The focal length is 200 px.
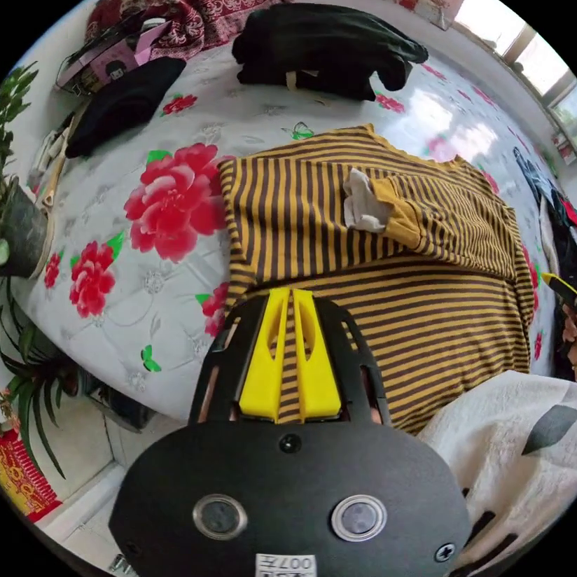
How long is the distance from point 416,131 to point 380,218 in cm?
37.4

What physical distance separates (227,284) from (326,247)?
0.16 metres

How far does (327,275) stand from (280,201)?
131 mm

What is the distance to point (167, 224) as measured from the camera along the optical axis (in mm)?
290

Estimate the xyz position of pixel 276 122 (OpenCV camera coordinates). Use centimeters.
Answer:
(-2.8, -34.6, 32.6)

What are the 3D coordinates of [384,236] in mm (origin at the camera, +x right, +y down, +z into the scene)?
(143, -79, 268)

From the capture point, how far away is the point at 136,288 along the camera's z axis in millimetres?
275

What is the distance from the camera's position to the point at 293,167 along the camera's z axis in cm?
29.3

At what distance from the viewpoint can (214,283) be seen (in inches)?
11.09

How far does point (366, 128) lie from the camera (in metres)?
0.31

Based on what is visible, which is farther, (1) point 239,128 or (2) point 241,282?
(1) point 239,128

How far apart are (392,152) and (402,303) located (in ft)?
1.03

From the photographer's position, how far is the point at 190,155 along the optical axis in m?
0.31

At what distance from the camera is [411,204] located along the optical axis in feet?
0.87

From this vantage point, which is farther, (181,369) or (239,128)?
(239,128)

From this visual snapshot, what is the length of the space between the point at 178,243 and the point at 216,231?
0.07m

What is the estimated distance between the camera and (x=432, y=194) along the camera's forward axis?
0.29 meters

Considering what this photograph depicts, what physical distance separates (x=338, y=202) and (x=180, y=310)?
0.30 m

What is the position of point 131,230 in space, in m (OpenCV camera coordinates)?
(-0.292, -0.108, 0.287)

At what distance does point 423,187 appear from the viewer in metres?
0.29
